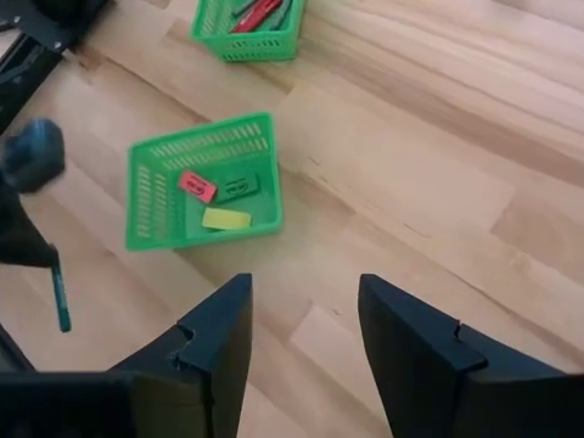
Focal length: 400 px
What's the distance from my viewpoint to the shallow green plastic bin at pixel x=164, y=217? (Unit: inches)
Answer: Roughly 16.4in.
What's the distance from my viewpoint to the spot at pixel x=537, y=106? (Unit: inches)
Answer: Roughly 14.4in.
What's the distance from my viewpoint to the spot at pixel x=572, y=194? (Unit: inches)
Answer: Roughly 13.4in.
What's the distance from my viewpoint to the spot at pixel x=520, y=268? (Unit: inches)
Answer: Roughly 13.1in.
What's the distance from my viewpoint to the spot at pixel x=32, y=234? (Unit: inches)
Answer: Roughly 11.9in.
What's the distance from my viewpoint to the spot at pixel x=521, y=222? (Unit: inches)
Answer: Roughly 13.5in.
